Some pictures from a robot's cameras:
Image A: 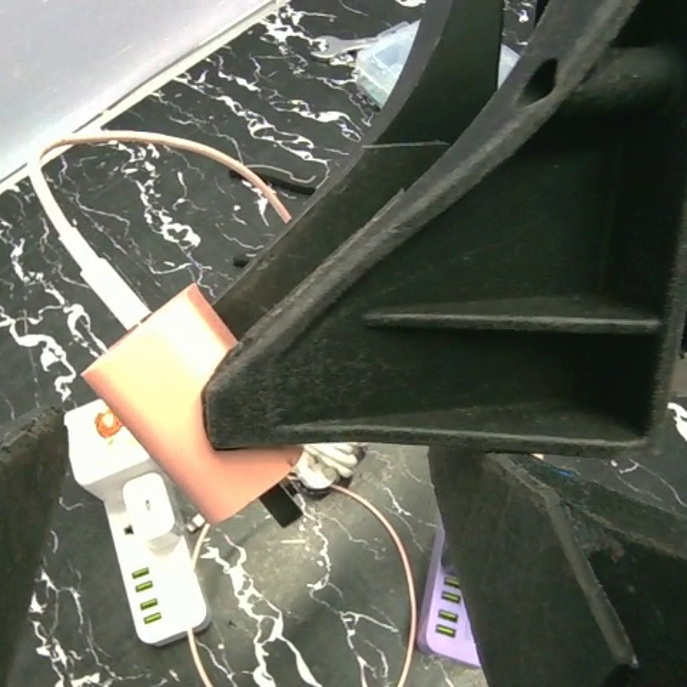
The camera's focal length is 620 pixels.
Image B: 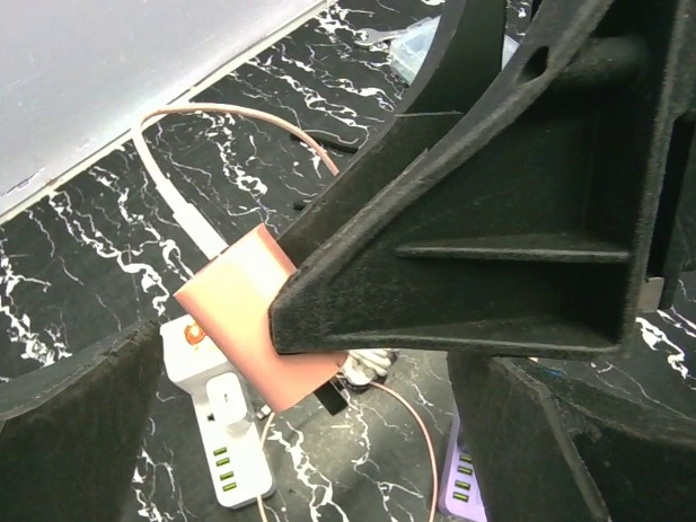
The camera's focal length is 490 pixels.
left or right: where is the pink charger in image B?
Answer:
left
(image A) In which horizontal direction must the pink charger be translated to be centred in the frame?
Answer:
right
